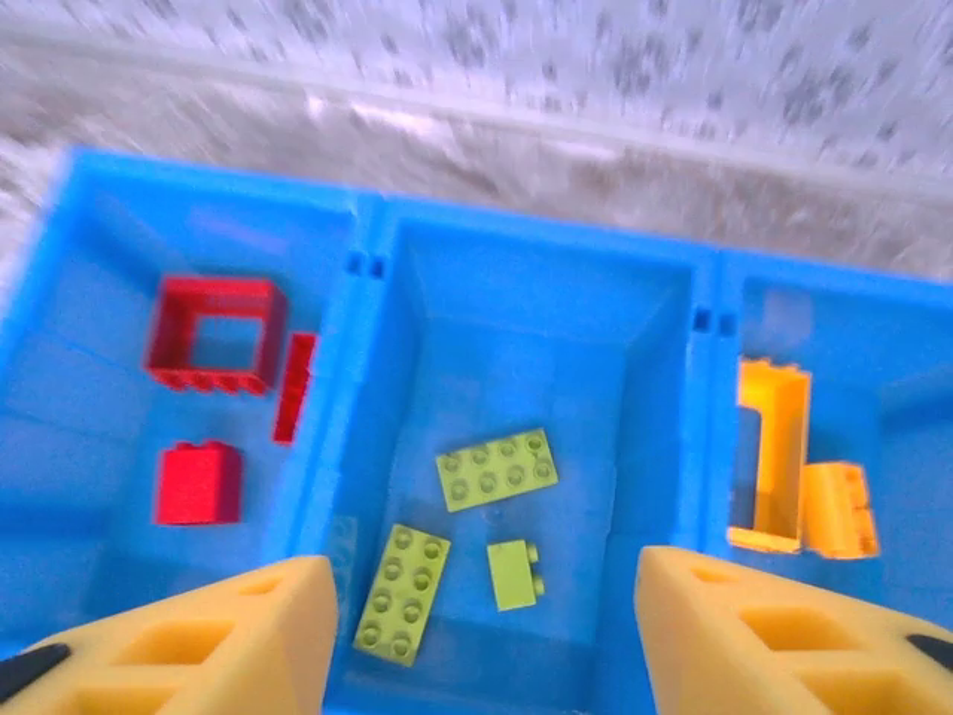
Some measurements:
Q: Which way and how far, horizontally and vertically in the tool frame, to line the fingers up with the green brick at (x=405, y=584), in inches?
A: left by 1.5 in and down by 6.3 in
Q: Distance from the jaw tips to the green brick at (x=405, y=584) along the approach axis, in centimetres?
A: about 15.1 cm
